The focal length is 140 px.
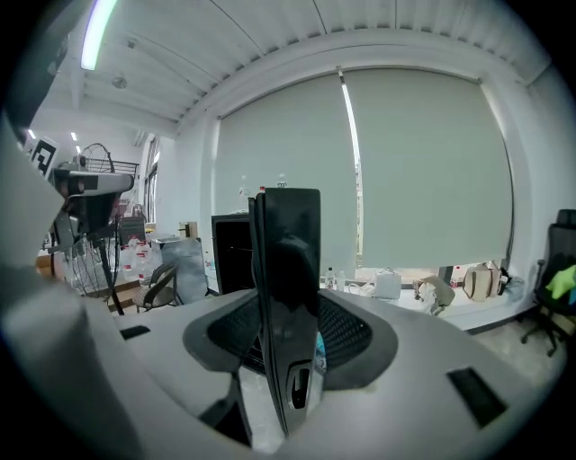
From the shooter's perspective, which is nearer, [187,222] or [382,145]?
[382,145]

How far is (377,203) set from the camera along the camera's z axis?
946mm

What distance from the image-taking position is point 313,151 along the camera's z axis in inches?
44.21

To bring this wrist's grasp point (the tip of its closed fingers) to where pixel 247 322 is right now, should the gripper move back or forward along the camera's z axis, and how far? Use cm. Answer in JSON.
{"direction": "back", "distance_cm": 2.9}

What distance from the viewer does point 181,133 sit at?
183.8cm

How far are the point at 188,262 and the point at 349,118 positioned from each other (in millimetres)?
2278

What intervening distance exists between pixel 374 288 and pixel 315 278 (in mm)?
1167

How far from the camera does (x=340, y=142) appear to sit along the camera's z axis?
1018mm

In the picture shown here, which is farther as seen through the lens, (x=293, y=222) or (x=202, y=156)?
(x=202, y=156)

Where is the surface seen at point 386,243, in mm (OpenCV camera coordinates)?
(758, 149, 934)

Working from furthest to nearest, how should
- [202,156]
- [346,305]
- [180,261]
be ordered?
[202,156]
[180,261]
[346,305]

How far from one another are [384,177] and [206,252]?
6.899ft

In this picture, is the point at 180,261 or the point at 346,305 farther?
the point at 180,261

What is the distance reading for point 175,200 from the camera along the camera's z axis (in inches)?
74.12

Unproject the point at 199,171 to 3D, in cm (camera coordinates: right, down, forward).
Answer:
(-119.1, -71.1, 153.0)

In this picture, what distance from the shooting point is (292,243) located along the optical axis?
90mm

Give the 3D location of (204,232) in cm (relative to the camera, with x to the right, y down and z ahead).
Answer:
(-111.1, 9.4, 160.6)

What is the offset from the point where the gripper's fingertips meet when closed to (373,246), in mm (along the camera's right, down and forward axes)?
(668, 119, 874)

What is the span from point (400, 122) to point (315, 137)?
76.0 cm

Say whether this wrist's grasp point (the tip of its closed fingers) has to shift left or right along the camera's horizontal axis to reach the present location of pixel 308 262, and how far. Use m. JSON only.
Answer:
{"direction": "right", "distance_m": 0.020}

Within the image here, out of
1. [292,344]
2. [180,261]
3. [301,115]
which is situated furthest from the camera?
[180,261]

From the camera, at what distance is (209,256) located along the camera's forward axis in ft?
5.390

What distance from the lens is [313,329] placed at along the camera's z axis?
9.5 centimetres

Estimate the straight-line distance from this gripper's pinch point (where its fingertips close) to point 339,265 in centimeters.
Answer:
112.5

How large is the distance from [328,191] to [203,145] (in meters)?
1.740

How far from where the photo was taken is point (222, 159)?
1.623 metres

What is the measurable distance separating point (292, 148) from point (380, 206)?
0.929m
